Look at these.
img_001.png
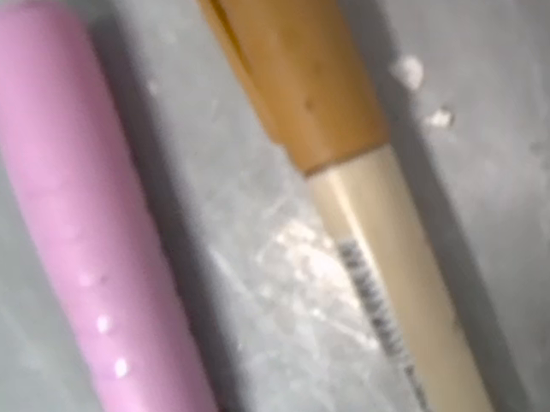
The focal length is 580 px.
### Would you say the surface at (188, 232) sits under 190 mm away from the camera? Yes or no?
Yes.

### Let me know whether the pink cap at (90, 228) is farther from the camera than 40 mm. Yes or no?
Yes.

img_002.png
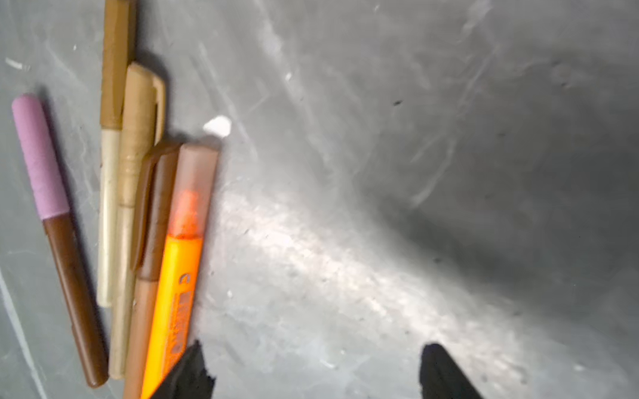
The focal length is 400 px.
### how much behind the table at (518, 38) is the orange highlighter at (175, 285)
About 47 mm.

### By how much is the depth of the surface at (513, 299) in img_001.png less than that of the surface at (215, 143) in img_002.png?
92 mm.

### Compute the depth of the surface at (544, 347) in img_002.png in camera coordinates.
About 145 mm.

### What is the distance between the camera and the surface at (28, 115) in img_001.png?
About 90 mm.

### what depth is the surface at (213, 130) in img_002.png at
About 170 mm.

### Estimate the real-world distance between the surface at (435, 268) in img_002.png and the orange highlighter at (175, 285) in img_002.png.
About 105 mm.

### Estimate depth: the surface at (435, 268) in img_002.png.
About 151 mm.

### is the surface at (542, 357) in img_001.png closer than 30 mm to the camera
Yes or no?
No.

